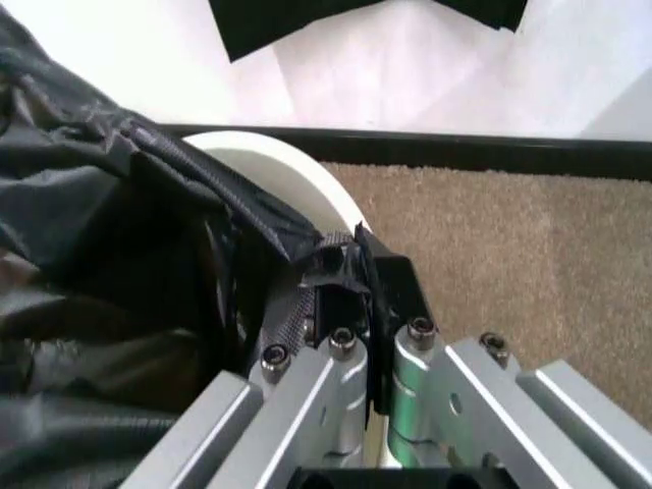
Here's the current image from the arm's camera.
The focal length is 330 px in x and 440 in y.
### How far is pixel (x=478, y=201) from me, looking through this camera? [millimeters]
499 mm

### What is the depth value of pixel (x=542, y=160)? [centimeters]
47.9 cm

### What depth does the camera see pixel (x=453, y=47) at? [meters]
0.395 m

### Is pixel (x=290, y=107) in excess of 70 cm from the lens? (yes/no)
No

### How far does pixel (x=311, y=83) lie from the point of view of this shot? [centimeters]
47.1 cm

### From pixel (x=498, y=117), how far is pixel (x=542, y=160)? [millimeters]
93 mm

